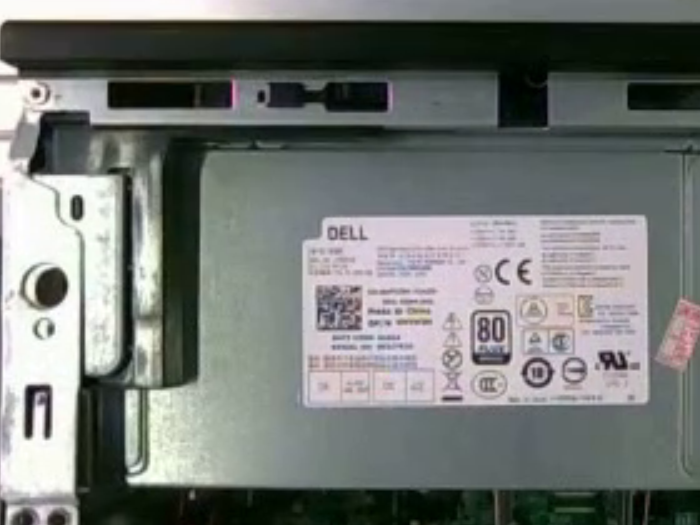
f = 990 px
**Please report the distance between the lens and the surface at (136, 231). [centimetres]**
22.2

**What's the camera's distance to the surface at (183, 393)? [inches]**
9.0

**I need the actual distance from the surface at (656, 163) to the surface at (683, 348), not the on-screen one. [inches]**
1.7

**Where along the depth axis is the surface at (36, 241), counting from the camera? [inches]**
8.7

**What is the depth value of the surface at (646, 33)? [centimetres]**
20.4

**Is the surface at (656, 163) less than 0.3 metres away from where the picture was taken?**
Yes.

